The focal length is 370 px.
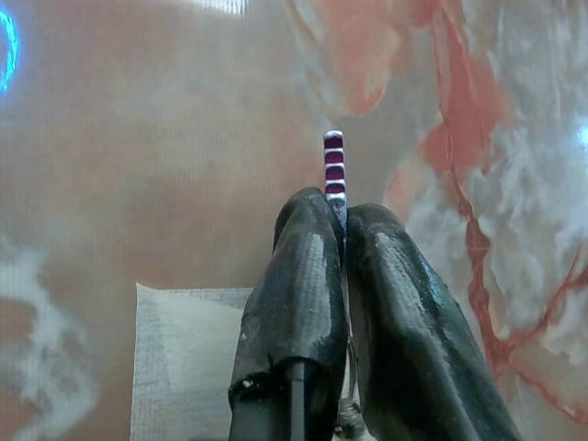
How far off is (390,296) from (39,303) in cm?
9.1

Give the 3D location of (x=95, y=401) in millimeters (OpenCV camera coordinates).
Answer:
(-55, 52, 103)

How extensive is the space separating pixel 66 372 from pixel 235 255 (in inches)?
2.20

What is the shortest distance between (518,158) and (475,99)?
42mm

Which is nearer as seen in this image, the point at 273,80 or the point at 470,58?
the point at 273,80

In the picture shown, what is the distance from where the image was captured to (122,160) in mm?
106

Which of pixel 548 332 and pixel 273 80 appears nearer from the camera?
pixel 273 80

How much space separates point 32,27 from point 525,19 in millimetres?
218

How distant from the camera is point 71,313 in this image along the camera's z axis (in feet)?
0.330

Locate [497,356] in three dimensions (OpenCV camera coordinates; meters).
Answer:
(0.103, 0.071, 0.184)

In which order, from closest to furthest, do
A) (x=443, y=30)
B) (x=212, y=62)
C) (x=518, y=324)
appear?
(x=212, y=62) < (x=443, y=30) < (x=518, y=324)

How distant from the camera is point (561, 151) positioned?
0.677 ft

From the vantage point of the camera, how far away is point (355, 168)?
143 mm

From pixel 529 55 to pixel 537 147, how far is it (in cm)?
4.8

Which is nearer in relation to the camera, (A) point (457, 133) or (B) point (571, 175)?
(A) point (457, 133)

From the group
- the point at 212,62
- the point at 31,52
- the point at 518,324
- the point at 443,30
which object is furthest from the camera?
the point at 518,324

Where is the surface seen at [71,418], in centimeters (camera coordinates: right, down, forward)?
(-6.0, 5.5, 10.1)

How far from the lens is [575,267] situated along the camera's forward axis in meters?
0.214

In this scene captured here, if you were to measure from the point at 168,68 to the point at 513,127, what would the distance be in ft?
0.551

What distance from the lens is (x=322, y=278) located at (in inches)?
2.47

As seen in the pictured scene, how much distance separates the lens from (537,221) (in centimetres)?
19.7

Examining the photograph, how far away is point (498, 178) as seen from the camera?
0.183 meters

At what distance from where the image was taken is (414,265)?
2.61 inches
